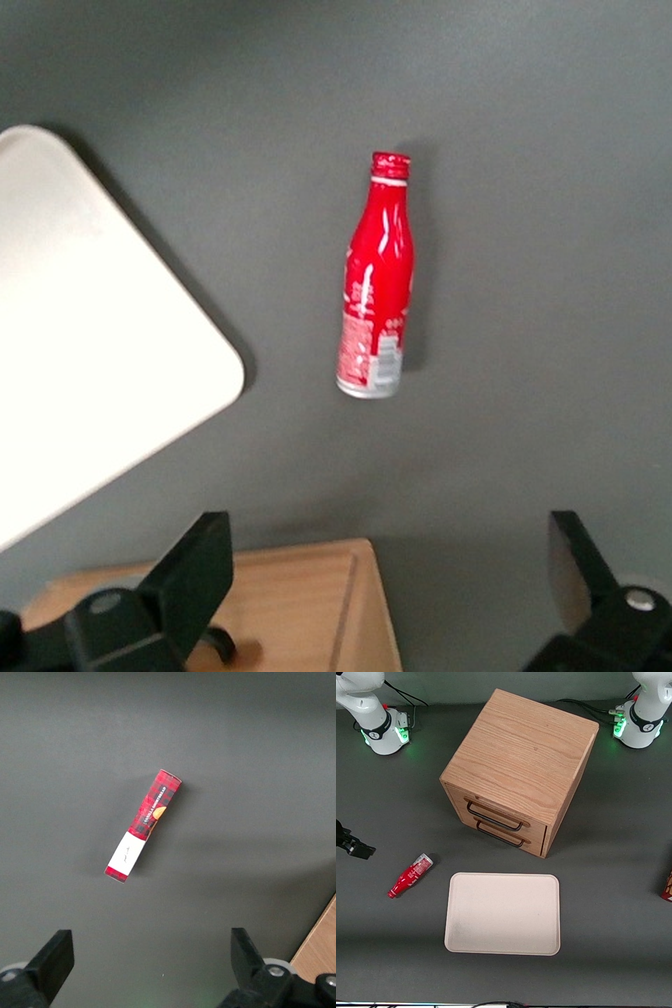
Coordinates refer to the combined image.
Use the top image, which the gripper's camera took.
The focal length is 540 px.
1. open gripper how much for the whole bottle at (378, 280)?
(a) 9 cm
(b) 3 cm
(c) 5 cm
(c)
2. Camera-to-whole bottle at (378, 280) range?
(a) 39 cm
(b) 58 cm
(a)
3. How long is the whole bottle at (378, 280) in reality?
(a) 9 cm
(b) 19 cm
(b)
